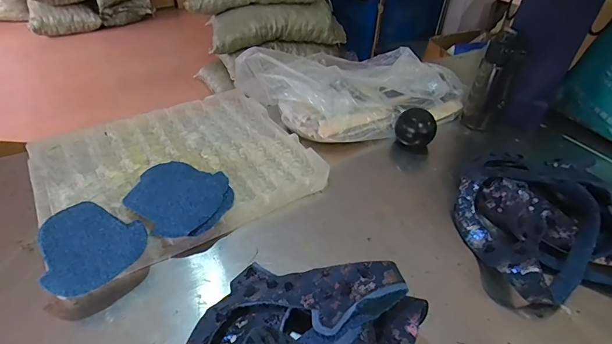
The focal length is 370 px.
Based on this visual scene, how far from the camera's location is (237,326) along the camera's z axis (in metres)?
0.451

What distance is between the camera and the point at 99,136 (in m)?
0.740

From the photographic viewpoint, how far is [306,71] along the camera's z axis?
894 millimetres

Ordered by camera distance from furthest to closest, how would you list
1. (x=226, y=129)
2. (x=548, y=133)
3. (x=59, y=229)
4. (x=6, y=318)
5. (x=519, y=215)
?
(x=548, y=133)
(x=226, y=129)
(x=519, y=215)
(x=59, y=229)
(x=6, y=318)

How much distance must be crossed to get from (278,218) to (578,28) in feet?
2.417

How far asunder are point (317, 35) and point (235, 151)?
232.6 cm

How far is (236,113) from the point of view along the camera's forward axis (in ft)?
2.754

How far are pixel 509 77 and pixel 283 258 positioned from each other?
1.965ft

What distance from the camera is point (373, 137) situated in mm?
794

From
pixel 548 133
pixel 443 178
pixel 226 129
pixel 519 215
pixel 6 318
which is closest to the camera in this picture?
pixel 6 318

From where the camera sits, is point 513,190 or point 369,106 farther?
point 369,106

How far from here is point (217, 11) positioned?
2.659 metres

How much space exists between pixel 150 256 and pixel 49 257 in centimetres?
12.3

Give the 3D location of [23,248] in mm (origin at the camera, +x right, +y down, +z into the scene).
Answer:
(-422, 114, 548)

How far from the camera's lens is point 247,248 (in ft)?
1.832

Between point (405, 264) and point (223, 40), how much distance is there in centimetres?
241.7

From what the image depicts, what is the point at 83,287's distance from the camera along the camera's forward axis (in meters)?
0.454

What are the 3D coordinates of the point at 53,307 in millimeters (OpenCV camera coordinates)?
(-326, 175, 474)

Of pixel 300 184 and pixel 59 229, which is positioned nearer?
pixel 59 229

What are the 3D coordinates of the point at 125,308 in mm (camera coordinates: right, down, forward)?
(-232, 177, 473)

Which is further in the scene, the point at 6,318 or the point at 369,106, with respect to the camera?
the point at 369,106

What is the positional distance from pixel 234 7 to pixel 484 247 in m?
2.596

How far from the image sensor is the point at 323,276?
0.453 m
